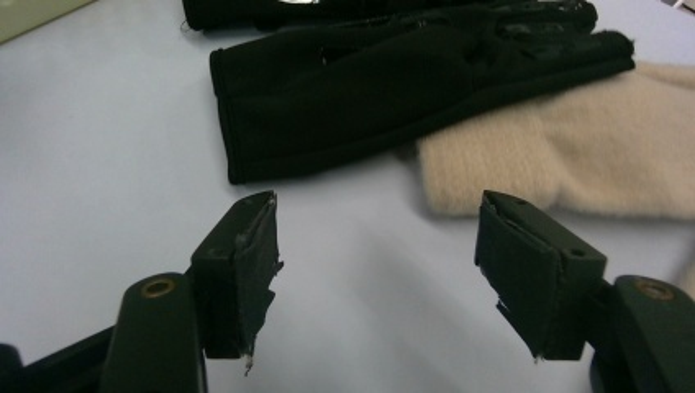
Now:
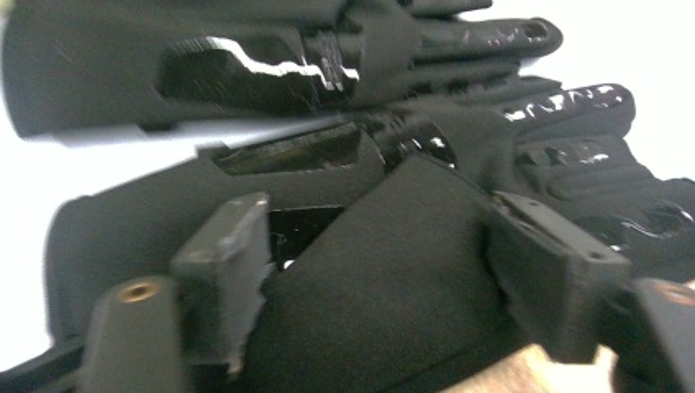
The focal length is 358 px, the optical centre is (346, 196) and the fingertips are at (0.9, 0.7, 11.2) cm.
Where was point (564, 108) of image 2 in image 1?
[535, 9]
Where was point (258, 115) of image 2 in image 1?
[326, 14]
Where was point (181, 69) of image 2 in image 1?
out of view
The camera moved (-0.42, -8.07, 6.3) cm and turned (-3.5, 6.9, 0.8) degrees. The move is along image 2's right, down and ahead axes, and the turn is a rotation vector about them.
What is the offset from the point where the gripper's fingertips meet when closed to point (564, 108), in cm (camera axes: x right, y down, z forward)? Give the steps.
Same point in image 1: (535, 9)
Lens distortion: small
Without the rotation = (535, 9) rotated by (3.5, -6.9, -0.8) degrees = (486, -11)
Disparity in y = -11 - 108 = -119 px
Pixels from centre = -11 - 196 = -207 px
Depth = (focal length * move down - pixels from centre * move ahead) / disparity = (358 * (-8.07) - (-207) * 6.3) / (-119) = (-2889.06 - (-1304.1)) / (-119) = -1584.96 / (-119) = 13.3 cm
Right of the camera = (x - centre x) * depth / focal length = (564 - 346) * 13.3 / 358 = 8.1 cm
Down from the camera = (y - centre y) * depth / focal length = (108 - 196) * 13.3 / 358 = -3.3 cm
From the fingertips = (right, down, depth) - fingertips = (8.1, -3.3, 13.3) - (0.9, 0.7, 11.2) = (7.2, -4.0, 2.1) cm
Between the fingers? no
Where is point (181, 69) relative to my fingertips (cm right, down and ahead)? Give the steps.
Same point in image 1: out of view, so can't triangulate
Depth by eye ~ 11.8 cm
Right of the camera = (x - centre x) * depth / focal length = (181 - 346) * 11.8 / 358 = -5.4 cm
Down from the camera = (y - centre y) * depth / focal length = (69 - 196) * 11.8 / 358 = -4.2 cm
From the fingertips = (right, down, depth) - fingertips = (-5.4, -4.2, 11.8) - (0.9, 0.7, 11.2) = (-6.3, -4.9, 0.6) cm
Between the fingers? no
